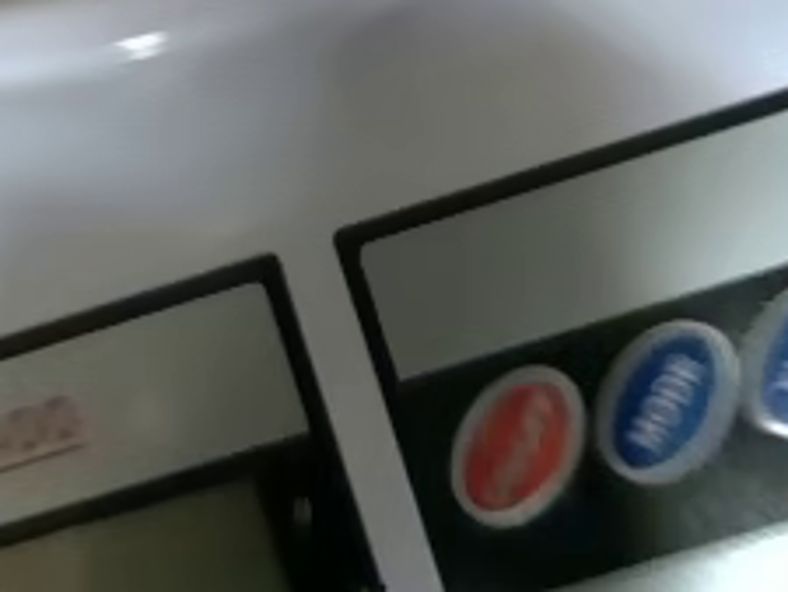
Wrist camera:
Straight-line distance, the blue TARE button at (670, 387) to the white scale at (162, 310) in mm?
Around 47 millimetres, point to point.
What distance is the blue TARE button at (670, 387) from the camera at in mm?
104 millimetres.
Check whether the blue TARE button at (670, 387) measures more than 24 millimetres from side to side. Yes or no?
no
